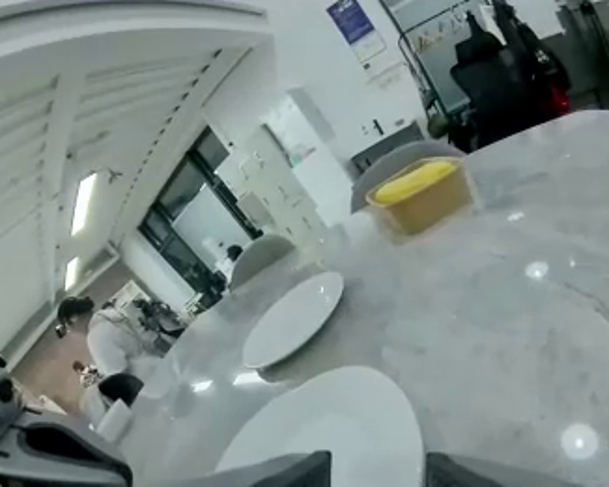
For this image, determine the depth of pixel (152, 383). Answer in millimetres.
It's about 648mm away.
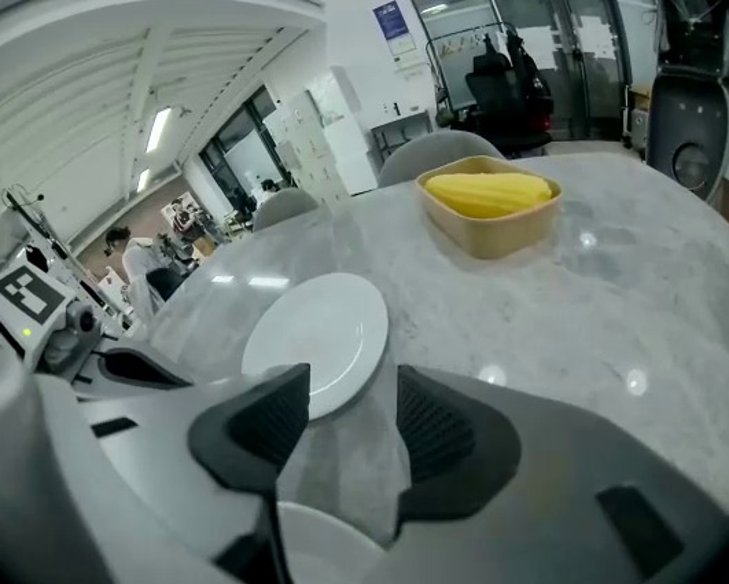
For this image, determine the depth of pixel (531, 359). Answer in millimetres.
It's about 115mm away.
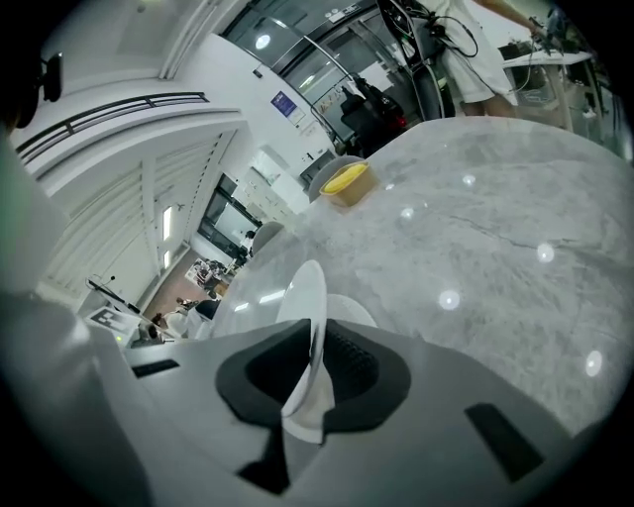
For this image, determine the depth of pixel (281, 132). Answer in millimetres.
It's about 2482mm away.
